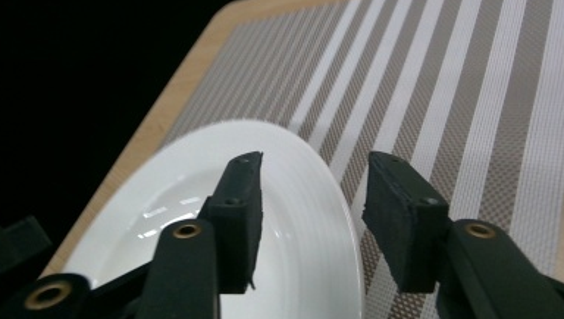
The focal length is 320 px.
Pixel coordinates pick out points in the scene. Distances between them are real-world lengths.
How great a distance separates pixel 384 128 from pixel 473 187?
5.7 centimetres

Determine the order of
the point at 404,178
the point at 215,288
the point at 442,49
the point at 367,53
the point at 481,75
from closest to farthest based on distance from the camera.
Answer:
the point at 215,288 < the point at 404,178 < the point at 481,75 < the point at 442,49 < the point at 367,53

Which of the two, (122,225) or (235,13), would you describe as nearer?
(122,225)

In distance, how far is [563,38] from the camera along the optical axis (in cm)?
14.7

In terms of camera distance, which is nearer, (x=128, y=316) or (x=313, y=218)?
(x=128, y=316)

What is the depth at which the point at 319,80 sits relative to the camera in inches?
9.04

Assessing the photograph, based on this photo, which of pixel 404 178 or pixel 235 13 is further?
pixel 235 13

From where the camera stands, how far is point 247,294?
0.170m

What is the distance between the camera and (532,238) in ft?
0.380

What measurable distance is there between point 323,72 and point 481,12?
10.1 cm

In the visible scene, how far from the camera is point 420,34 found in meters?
0.199

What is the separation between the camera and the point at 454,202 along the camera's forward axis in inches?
5.40

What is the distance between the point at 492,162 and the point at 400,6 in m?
0.140

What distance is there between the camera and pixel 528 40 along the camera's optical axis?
0.157m

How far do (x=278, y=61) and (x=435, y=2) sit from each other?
125mm

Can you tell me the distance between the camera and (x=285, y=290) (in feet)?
0.522

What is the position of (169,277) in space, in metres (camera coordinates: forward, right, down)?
(0.056, -0.020, 0.021)

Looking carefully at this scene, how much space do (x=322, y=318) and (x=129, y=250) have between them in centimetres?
15.2

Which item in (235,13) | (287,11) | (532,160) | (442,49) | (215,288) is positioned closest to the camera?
(215,288)

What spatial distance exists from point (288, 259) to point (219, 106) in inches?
6.63

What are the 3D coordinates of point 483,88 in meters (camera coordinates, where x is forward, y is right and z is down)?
(0.157, 0.101, -0.035)

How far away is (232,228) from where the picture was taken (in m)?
0.073

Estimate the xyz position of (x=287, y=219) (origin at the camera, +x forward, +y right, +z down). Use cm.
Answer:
(14.9, 0.2, 2.8)
